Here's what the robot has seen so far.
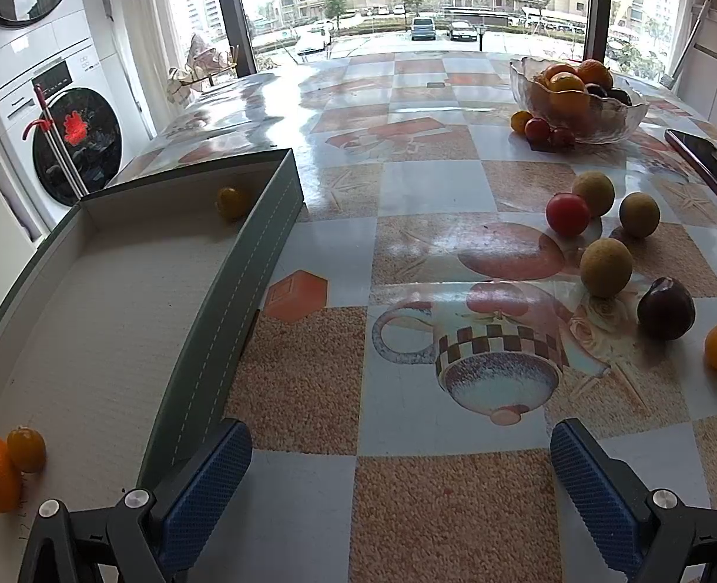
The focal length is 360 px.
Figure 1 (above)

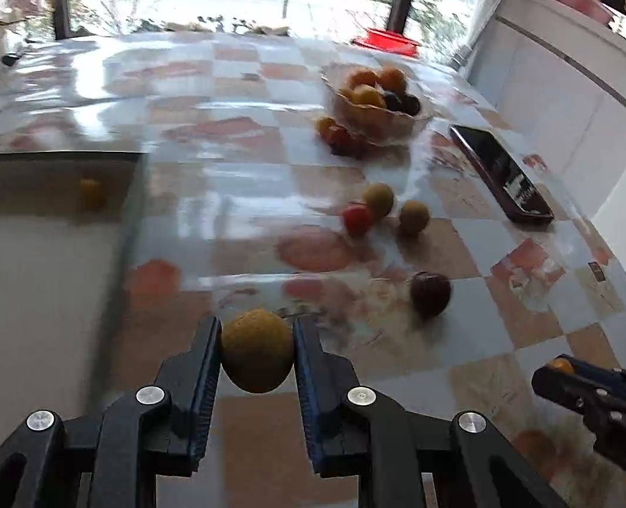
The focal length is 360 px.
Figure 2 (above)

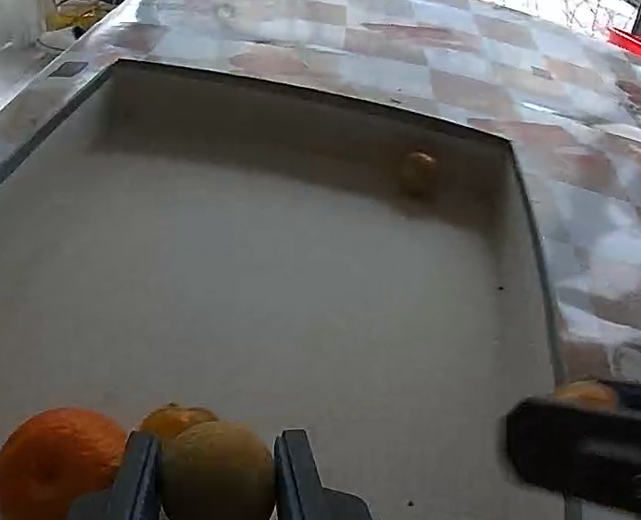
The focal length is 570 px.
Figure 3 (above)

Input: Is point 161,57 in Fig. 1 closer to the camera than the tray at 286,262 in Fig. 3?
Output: No.
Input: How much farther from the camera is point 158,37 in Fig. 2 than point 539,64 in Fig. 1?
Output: 21.3 cm.
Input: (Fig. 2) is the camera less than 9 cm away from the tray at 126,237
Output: No.
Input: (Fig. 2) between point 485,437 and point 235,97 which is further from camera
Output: Point 235,97.
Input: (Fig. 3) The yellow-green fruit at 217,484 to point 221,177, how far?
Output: 17.9 cm.
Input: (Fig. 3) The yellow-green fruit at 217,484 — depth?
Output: 9.9 cm.
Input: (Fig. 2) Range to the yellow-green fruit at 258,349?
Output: 10.5 cm.
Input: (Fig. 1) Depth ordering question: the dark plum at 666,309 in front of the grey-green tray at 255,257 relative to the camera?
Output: Yes.
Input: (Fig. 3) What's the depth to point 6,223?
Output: 19.6 cm.
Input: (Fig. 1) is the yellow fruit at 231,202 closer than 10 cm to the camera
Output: No.
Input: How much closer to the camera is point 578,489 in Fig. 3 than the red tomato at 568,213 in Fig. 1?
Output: 6.0 cm.
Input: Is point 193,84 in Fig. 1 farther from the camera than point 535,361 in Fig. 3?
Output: Yes.
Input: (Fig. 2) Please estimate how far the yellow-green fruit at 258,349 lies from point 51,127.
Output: 33.0 cm.
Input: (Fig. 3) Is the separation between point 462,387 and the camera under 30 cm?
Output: Yes.
